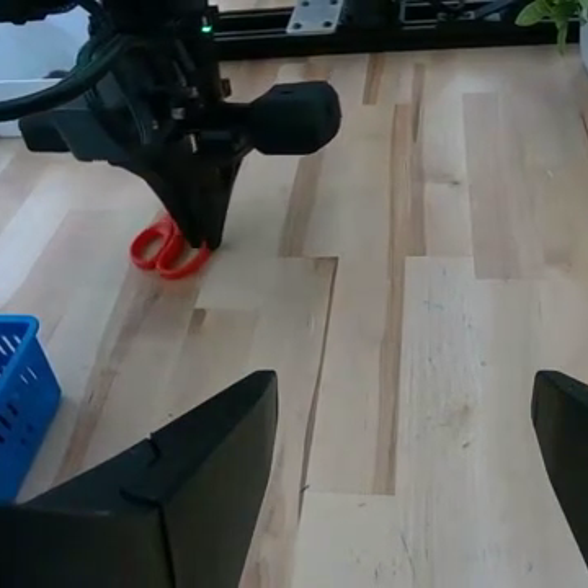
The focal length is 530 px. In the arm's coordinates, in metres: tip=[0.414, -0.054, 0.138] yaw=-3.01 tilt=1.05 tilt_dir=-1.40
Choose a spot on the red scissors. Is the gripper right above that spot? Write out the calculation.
Red scissors: pixel (157, 245)
Going straight down, the gripper lands at: (415, 573)
Offset right in the picture ≈ -0.168 m
Offset up in the picture ≈ 0.216 m
Picture right, in the arm's axes = (cos(yaw), sin(yaw)) = (cos(-3.01), sin(-3.01)) = (-0.991, -0.131)
Picture up, in the arm's axes = (-sin(yaw), cos(yaw)) = (0.131, -0.991)
Move = offset right * picture right + offset up * picture up = -0.168 * (-0.991, -0.131) + 0.216 * (0.131, -0.991) = (0.195, -0.192) m
Goal = tip + move = (0.414, -0.054) + (0.195, -0.192) = (0.609, -0.246) m
Length of the move = sqrt(0.195^2 + (-0.192)^2) = 0.274 m
Lined up (within 0.02 m)? 0.274 >= 0.02, so no
